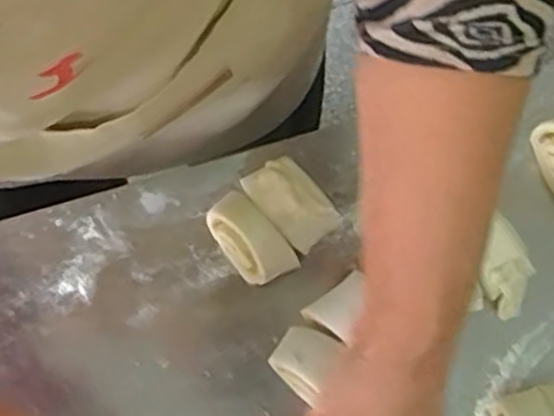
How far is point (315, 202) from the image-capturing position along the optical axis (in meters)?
0.48

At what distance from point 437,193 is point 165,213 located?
266 mm

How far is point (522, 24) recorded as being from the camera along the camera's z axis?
11.39 inches

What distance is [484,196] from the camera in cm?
30.9

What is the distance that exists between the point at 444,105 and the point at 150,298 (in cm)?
28.4

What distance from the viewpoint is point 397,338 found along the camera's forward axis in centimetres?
31.7

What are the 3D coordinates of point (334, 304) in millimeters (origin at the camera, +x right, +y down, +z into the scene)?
(38, 63, 480)

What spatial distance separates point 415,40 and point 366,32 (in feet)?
0.09

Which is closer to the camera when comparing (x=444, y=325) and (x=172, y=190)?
(x=444, y=325)

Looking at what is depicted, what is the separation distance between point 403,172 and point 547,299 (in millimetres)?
249

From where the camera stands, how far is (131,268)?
1.701 ft

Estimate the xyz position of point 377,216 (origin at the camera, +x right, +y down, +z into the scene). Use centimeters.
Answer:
(4.5, 0.4, 32.8)

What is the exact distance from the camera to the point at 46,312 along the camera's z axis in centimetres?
50.9

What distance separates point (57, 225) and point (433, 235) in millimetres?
311

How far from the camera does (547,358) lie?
497 millimetres

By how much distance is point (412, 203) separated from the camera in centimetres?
30.7

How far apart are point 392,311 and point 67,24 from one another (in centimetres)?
18.2

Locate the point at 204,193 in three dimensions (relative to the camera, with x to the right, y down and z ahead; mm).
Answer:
(-52, -11, 528)

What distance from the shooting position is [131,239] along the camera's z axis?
52.1cm
